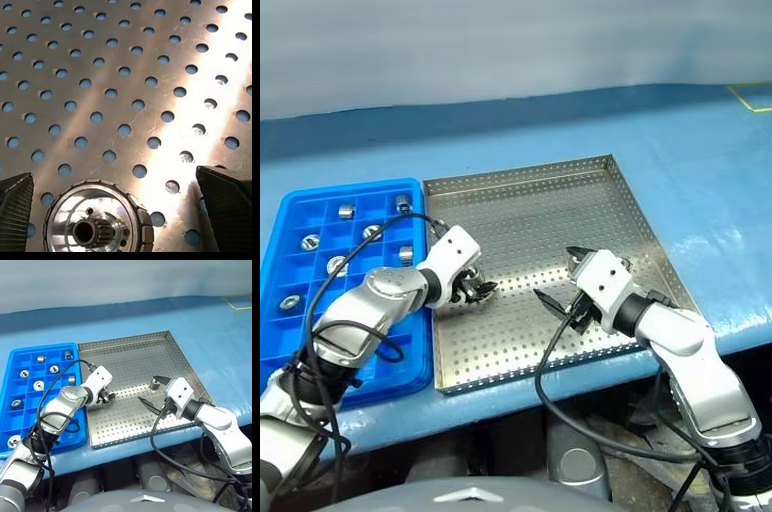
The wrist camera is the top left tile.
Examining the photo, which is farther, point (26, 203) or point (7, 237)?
point (26, 203)

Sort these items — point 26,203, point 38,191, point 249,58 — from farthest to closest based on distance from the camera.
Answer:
point 249,58
point 38,191
point 26,203

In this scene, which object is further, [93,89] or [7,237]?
[93,89]

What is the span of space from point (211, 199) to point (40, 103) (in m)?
0.10

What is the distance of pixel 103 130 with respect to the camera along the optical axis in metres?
0.14

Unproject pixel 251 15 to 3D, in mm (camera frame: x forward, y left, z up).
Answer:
(170, -70, 62)

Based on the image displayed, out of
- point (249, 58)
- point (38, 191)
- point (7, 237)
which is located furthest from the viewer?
point (249, 58)

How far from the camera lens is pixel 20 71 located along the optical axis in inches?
6.15

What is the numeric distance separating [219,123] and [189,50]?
46 millimetres

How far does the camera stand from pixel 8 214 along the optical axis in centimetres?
7.5

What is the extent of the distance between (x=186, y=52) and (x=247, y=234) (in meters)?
0.11

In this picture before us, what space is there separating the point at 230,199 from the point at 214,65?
86 millimetres

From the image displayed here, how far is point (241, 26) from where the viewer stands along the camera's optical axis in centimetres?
16.4

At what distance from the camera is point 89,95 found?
146 millimetres

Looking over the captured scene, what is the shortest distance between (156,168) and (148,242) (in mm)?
36

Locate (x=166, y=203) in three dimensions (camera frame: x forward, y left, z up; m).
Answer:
(0.119, -0.017, -0.033)

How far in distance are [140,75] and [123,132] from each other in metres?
0.03

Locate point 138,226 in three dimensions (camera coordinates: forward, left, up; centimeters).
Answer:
(9.6, -0.4, -3.5)

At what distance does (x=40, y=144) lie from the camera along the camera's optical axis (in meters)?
0.14

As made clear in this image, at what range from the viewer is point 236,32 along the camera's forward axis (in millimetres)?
163

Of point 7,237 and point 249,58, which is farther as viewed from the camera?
point 249,58

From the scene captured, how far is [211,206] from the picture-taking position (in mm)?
98

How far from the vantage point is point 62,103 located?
14.5cm
